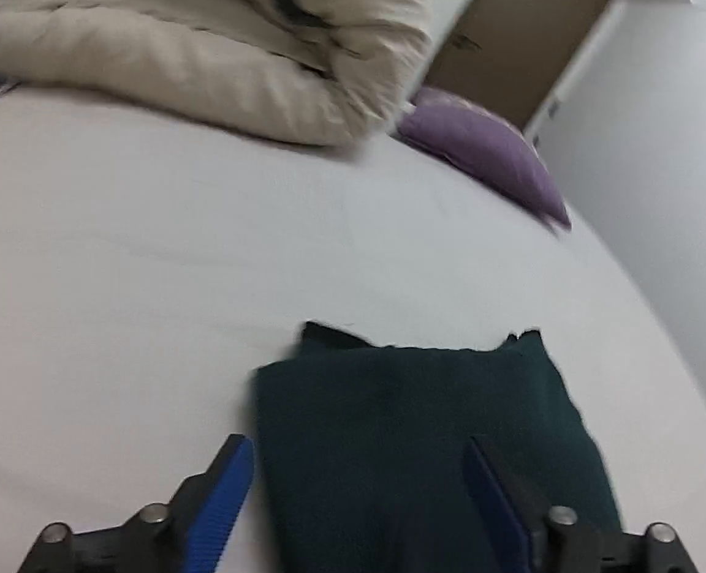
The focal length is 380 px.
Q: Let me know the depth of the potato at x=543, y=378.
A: This image doesn't seem to have a potato in it.
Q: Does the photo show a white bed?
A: Yes
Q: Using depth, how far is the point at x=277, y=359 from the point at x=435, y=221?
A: Looks like 32.6 cm.
